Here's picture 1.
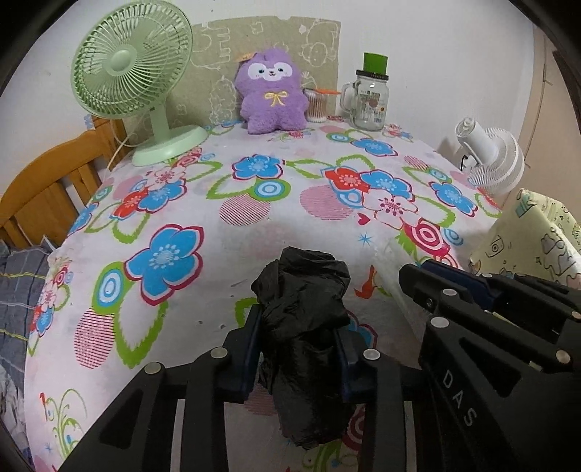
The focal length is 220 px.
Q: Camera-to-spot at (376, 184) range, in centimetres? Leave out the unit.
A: 26.3
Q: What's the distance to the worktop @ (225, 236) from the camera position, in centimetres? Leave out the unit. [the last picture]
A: 19.9
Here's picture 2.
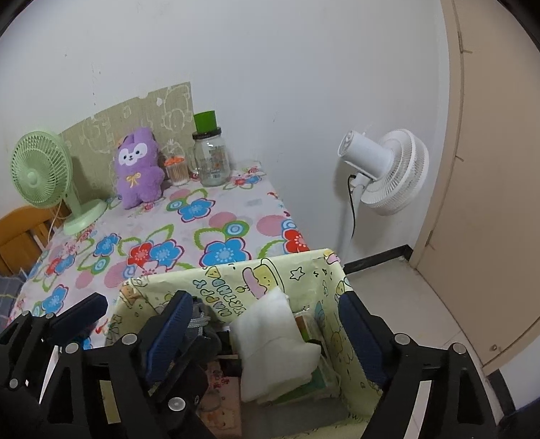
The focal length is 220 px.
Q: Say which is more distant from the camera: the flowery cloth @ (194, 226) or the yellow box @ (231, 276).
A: flowery cloth
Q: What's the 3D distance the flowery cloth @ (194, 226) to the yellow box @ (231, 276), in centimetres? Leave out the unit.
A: 25.4
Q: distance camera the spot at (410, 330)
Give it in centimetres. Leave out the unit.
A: 82.6
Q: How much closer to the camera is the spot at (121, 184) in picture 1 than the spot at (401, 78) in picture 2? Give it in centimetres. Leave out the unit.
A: 31.2
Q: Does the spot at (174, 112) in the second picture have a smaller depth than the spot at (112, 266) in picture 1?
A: No.
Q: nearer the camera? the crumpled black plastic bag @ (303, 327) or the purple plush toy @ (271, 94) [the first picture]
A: crumpled black plastic bag
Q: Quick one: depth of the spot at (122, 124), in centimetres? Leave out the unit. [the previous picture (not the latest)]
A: 37.4
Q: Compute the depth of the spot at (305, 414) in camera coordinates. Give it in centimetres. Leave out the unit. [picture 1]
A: 7.7
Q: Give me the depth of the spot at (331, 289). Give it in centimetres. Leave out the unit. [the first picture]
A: 10.5
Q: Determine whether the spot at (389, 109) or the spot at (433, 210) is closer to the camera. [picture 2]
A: spot at (389, 109)
